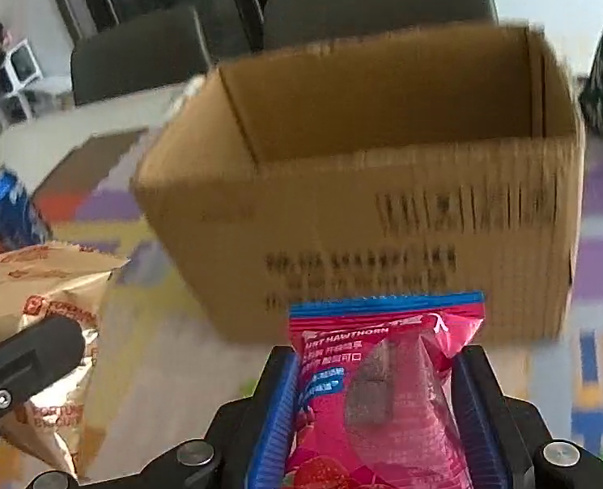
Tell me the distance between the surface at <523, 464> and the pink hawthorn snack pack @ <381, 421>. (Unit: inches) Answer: Just about 1.5in.
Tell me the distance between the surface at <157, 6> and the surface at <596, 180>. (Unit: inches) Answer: Just about 71.7in.
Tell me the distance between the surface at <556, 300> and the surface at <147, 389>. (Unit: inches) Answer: Just about 11.2in.
